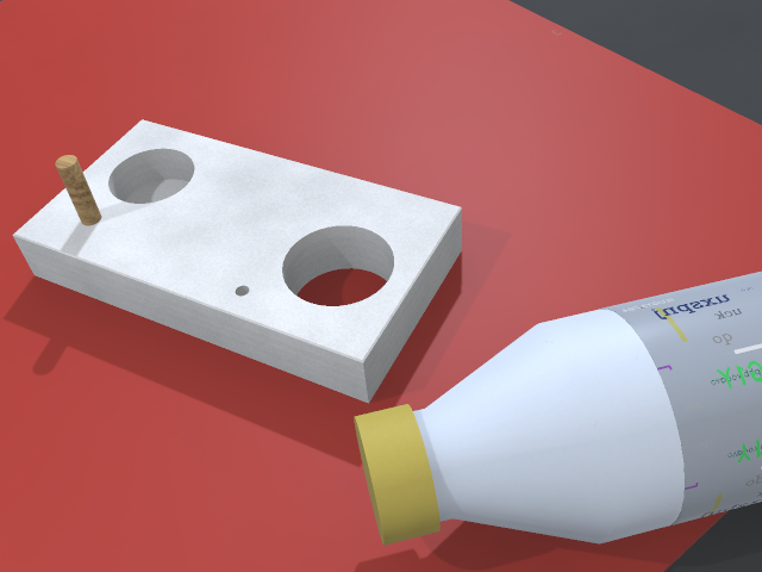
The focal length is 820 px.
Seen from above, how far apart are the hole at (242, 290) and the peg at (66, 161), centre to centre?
7 centimeters
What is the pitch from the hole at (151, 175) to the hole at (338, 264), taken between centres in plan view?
8 centimeters
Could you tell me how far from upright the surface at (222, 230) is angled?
90°
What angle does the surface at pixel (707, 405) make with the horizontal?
32°
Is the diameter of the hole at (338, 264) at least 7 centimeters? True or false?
False
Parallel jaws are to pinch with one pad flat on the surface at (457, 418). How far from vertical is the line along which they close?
23°
